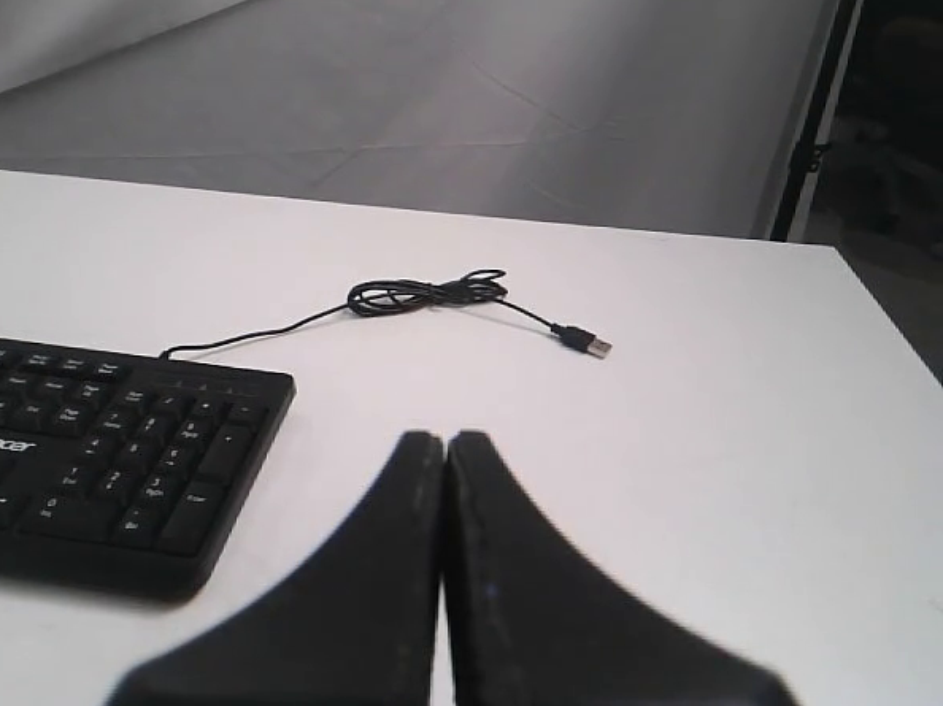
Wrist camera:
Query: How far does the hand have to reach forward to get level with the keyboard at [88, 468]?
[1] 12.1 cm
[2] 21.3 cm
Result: [2]
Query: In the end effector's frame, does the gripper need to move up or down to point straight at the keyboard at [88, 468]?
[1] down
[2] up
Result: [1]
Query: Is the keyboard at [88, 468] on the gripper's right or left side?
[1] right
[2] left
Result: [2]
